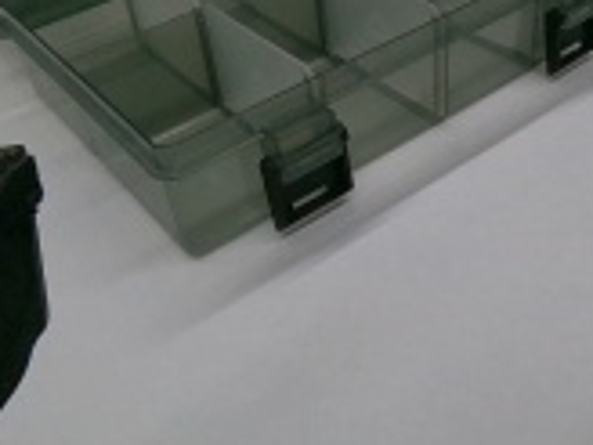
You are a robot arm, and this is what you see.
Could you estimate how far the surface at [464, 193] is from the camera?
approx. 23.6 centimeters
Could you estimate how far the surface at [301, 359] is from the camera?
approx. 19.7 centimeters
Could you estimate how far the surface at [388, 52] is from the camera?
approx. 22.7 centimeters
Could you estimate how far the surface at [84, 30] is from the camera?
approx. 31.3 centimeters
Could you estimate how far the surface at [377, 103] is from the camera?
approx. 23.8 centimeters
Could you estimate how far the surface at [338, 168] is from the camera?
approx. 23.1 centimeters
